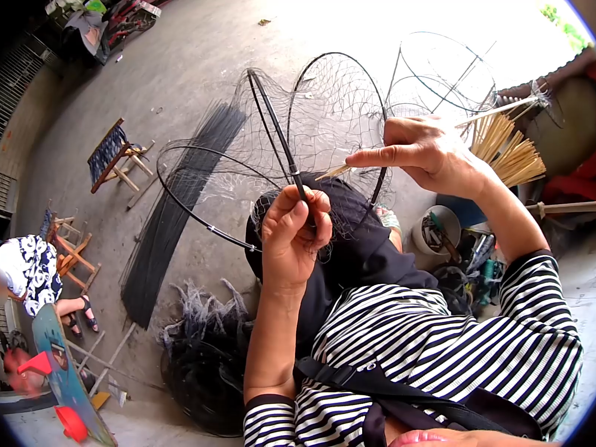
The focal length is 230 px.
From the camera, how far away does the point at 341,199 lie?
0.405m

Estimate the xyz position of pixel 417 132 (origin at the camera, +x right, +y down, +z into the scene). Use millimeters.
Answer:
(113, -86, 184)

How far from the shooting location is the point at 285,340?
0.291m

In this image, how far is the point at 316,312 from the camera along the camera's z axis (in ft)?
1.430

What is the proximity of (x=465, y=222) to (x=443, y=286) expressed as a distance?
0.884 feet

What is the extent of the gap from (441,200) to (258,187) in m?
0.682

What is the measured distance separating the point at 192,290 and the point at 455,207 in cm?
106.5

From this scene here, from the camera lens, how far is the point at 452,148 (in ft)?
0.568

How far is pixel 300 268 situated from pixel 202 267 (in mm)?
702

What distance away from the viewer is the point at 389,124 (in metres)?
0.199

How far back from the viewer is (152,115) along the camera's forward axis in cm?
110.2

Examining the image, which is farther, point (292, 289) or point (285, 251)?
point (292, 289)

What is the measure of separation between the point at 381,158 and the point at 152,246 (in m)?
0.995

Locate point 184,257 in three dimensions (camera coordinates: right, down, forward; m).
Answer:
(-0.468, 0.143, 0.863)

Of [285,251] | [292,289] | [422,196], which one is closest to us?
[285,251]

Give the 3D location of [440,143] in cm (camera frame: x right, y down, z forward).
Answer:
(12.9, -7.2, 17.0)

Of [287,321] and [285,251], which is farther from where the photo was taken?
[287,321]

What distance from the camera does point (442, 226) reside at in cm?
70.8

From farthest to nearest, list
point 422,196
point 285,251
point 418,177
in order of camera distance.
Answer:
1. point 422,196
2. point 285,251
3. point 418,177

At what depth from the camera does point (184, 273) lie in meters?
0.848

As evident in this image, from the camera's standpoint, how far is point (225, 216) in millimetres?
877

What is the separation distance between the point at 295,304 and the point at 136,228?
1.031 metres

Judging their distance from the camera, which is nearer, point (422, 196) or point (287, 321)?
point (287, 321)
